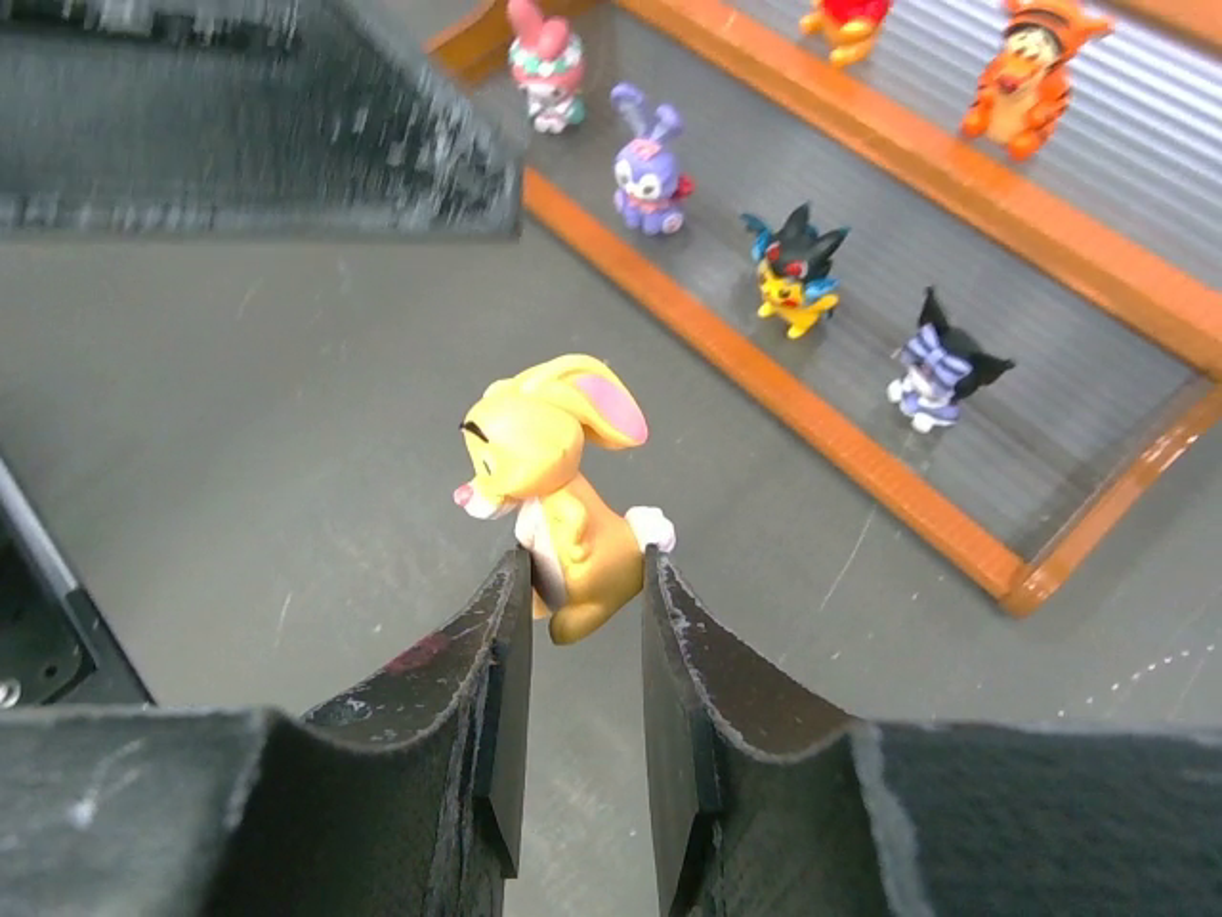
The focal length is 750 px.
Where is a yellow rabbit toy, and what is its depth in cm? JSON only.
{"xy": [531, 421], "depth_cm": 13.5}
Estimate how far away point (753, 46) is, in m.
0.29
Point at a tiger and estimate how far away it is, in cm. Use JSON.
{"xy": [1020, 104], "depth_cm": 24.8}
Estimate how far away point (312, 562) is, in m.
0.39
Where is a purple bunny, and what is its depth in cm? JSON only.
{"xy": [652, 182], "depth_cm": 39.7}
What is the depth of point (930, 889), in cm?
3.0
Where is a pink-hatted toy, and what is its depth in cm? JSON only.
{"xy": [545, 52], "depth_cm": 42.8}
